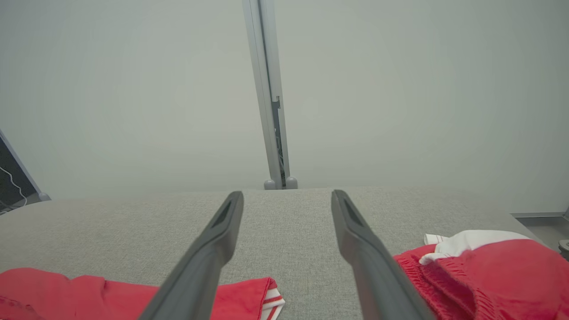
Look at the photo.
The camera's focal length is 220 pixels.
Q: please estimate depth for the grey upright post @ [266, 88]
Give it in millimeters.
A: approximately 607 mm
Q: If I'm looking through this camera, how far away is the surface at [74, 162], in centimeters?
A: approximately 76.6 cm
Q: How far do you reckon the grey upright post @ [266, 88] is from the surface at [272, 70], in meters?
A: approximately 0.049 m
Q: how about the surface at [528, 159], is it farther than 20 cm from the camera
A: yes
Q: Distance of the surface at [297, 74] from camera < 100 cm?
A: yes
